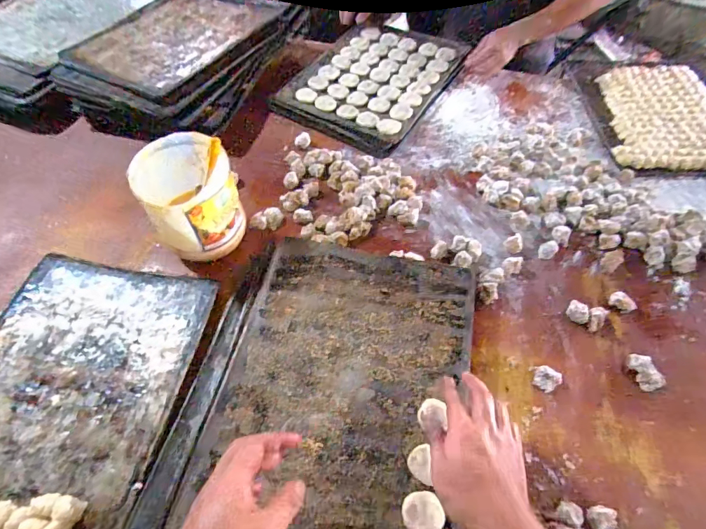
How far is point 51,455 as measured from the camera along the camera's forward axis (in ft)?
1.765

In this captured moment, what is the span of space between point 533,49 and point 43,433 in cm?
129.8

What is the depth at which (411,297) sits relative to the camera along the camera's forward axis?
64.2cm

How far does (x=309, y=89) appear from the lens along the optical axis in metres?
0.989

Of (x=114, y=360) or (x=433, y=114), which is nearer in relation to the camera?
(x=114, y=360)

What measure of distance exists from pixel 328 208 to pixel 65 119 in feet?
2.058

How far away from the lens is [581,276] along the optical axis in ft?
2.361

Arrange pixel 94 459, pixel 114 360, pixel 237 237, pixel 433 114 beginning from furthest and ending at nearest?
pixel 433 114 > pixel 237 237 > pixel 114 360 > pixel 94 459

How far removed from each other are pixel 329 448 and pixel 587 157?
79.3 centimetres

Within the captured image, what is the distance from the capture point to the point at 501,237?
2.487 feet

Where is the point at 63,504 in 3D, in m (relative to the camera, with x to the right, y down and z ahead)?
(-0.356, 0.295, 0.500)

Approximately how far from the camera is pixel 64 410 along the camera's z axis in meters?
0.577

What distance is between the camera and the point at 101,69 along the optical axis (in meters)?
0.900

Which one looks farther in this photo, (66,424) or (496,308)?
(496,308)

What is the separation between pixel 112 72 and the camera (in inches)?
34.90

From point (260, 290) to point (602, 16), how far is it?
203.3 centimetres

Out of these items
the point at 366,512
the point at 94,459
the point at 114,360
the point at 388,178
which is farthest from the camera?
the point at 388,178

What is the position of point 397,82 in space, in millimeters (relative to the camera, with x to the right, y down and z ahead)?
(110, -449, 1006)

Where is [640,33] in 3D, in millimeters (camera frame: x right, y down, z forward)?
(1245, -999, 1763)

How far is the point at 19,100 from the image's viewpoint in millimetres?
877

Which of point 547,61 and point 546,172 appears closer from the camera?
point 546,172

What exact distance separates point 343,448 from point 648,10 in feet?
7.023

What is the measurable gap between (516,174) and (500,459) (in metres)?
0.607
